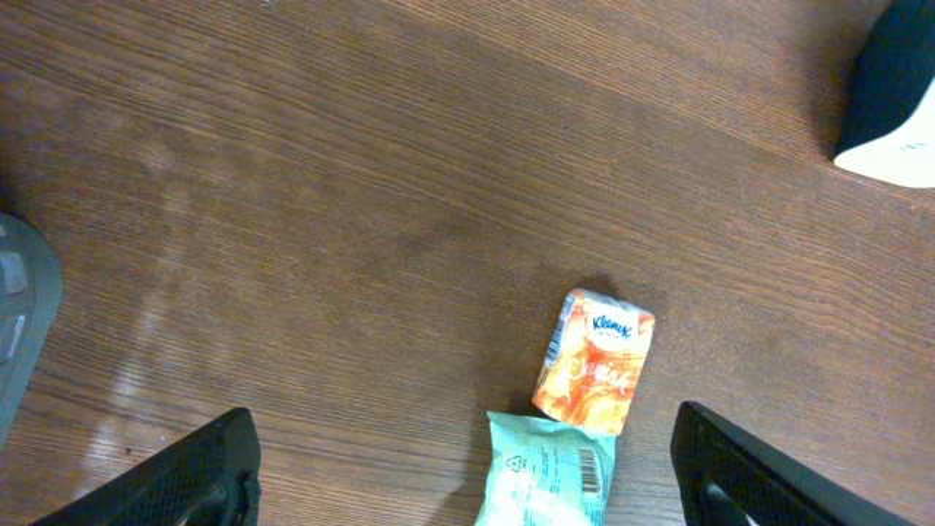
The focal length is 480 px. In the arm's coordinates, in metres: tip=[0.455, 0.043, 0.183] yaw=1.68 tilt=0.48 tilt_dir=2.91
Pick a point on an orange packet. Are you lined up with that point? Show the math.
Orange packet: pixel (599, 345)
Going straight down, the gripper lands at: (411, 319)
Gap right in the image ≈ 0.109 m
Gap up in the image ≈ -0.015 m
Image right, in the arm's axes = (cos(yaw), sin(yaw)) = (cos(1.68), sin(1.68)) = (-0.109, 0.994)
Image up, in the arm's axes = (-sin(yaw), cos(yaw)) = (-0.994, -0.109)
Move = gap right × image right + gap up × image up = 0.109 × (-0.109, 0.994) + (-0.015) × (-0.994, -0.109) = (0.003, 0.110) m
New position = tip + move = (0.455, 0.043) + (0.003, 0.110) = (0.458, 0.153) m
Length of the move = √(0.003² + 0.110²) = 0.110 m
Lined up (within 0.02 m)? 0.110 ≥ 0.02, so no
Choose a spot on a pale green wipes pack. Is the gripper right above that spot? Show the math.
Pale green wipes pack: pixel (550, 475)
Going straight down, the gripper lands at: (411, 319)
Gap right in the image ≈ 0.076 m
Gap up in the image ≈ -0.086 m
Image right, in the arm's axes = (cos(yaw), sin(yaw)) = (cos(1.68), sin(1.68)) = (-0.109, 0.994)
Image up, in the arm's axes = (-sin(yaw), cos(yaw)) = (-0.994, -0.109)
Move = gap right × image right + gap up × image up = 0.076 × (-0.109, 0.994) + (-0.086) × (-0.994, -0.109) = (0.077, 0.085) m
New position = tip + move = (0.455, 0.043) + (0.077, 0.085) = (0.532, 0.128) m
Length of the move = √(0.077² + 0.085²) = 0.115 m
Lined up (within 0.02 m)? 0.115 ≥ 0.02, so no
